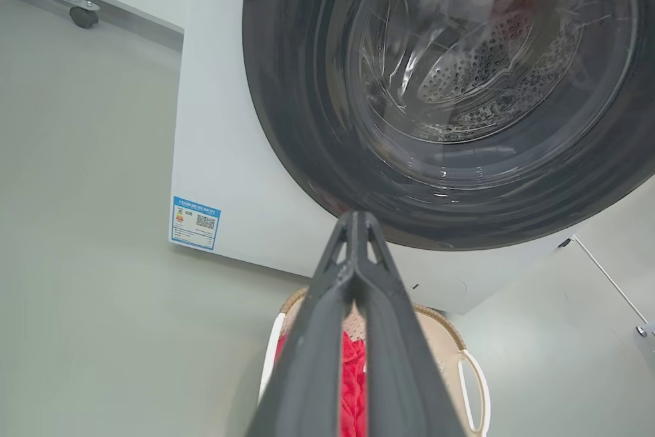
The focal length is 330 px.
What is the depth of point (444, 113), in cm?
41.8
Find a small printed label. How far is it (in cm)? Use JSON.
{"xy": [193, 218], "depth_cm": 50.8}
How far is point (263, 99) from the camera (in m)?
0.34
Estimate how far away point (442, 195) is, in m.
0.44
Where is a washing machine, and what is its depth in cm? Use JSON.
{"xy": [456, 94], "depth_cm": 40.2}
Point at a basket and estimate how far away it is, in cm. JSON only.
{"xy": [444, 339], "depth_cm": 51.6}
